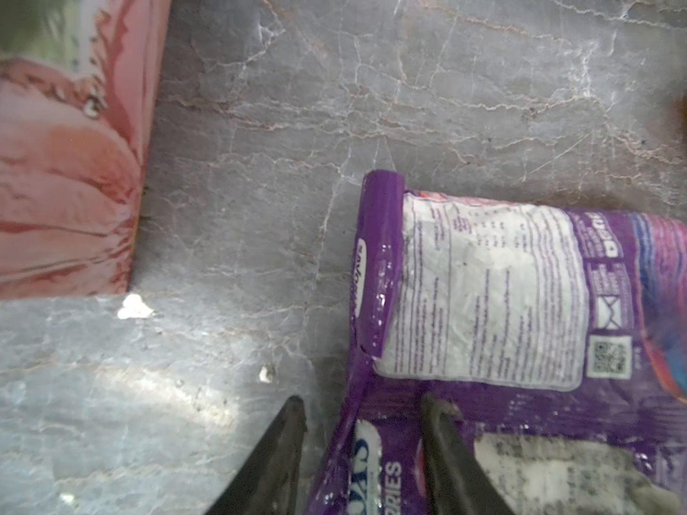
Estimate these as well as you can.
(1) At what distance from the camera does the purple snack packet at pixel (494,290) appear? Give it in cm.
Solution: 7.8
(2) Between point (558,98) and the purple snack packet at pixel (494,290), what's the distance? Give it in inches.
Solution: 4.1
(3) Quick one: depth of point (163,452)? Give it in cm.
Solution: 10.5
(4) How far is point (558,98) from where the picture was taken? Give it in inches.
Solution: 4.9
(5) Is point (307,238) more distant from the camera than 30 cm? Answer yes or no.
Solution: No.
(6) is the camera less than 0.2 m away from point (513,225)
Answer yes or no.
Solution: Yes.
